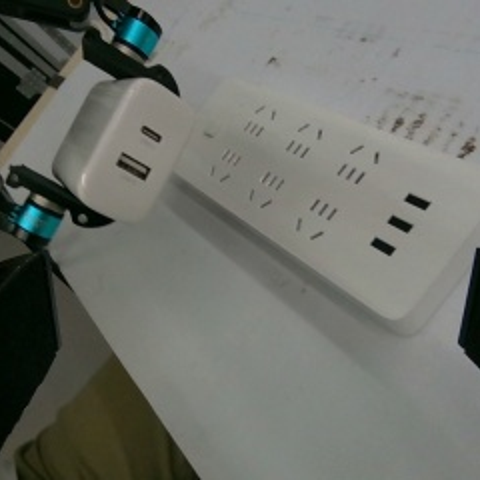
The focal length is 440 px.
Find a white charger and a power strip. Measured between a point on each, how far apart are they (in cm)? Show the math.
White charger: at (131, 129), depth ≈ 14.3 cm
Power strip: at (375, 207), depth ≈ 22.5 cm
Difference in the image plane ≈ 11.3 cm
Depth difference = 22.5 − 14.3 = 8.2 cm
Total distance = √(difference in the image plane² + depth difference²) = √(11.3² + 8.2²) = 14.0 cm
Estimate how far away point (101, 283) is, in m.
0.360
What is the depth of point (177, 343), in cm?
29.3
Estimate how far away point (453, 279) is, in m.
0.207
